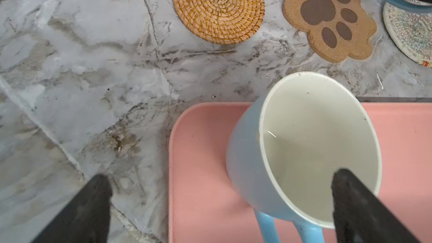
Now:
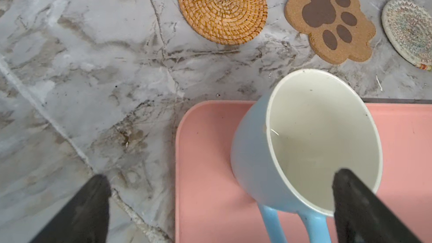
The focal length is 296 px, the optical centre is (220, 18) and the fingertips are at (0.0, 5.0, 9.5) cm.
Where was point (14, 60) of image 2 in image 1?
[3, 64]
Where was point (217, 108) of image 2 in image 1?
[212, 110]
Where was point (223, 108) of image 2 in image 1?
[218, 110]
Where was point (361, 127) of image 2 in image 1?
[360, 130]
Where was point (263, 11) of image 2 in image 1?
[261, 9]
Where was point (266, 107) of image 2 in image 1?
[260, 113]
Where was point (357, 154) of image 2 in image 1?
[356, 156]
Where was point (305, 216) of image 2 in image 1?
[300, 226]
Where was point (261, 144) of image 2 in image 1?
[255, 151]
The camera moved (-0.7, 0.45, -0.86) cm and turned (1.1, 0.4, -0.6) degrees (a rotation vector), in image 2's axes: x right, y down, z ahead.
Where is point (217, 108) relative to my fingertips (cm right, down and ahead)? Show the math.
In image 1: (212, 110)
Lens distortion: small
With the camera's turn undone = (212, 110) rotated by (-1.1, -0.4, 0.6) degrees = (209, 116)
Shift in x = 209 − 217 = -8 px, too small to triangulate
Depth by eye ≈ 27.3 cm
Right of the camera ≈ -0.3 cm
Down from the camera ≈ 7.7 cm
Offset = (right, down, depth) − fingertips = (-0.3, 7.7, 27.3) − (0.0, 5.0, 9.5) = (-0.3, 2.7, 17.8) cm
If I closed now, would that point be between the fingertips? no
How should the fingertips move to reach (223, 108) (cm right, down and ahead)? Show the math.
In image 1: (218, 110)
Lens distortion: small
With the camera's turn undone = (218, 110) rotated by (-1.1, -0.4, 0.6) degrees = (215, 116)
Shift in x = 215 − 223 = -8 px, too small to triangulate
Depth by eye ≈ 27.5 cm
Right of the camera ≈ 0.3 cm
Down from the camera ≈ 7.8 cm
Offset = (right, down, depth) − fingertips = (0.3, 7.8, 27.5) − (0.0, 5.0, 9.5) = (0.3, 2.8, 18.0) cm
If I closed now, would that point be between the fingertips? no
